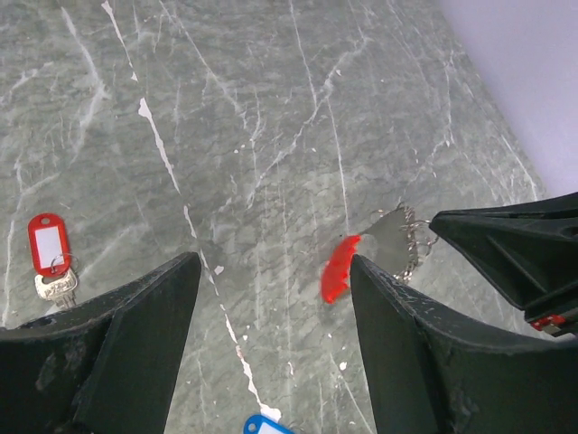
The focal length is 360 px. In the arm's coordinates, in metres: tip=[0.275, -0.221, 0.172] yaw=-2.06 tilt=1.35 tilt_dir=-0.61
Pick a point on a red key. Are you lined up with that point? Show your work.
Red key: pixel (336, 273)
Spot straight below the gripper: (201, 322)
Offset right in the image ≈ 0.109 m
Offset up in the image ≈ 0.047 m
Image right, in the arm's axes = (cos(yaw), sin(yaw)) = (cos(-2.06), sin(-2.06)) = (-0.470, -0.883)
Image up, in the arm's axes = (-sin(yaw), cos(yaw)) = (0.883, -0.470)
Move = offset right · image right + offset up · image up = 0.109 · (-0.470, -0.883) + 0.047 · (0.883, -0.470) = (-0.010, -0.118) m
Target = tip + move = (0.275, -0.221) + (-0.010, -0.118) = (0.265, -0.339) m
Length of the move = √((-0.010)² + (-0.118)²) = 0.118 m
Lined up (within 0.02 m)? 0.118 ≥ 0.02, so no
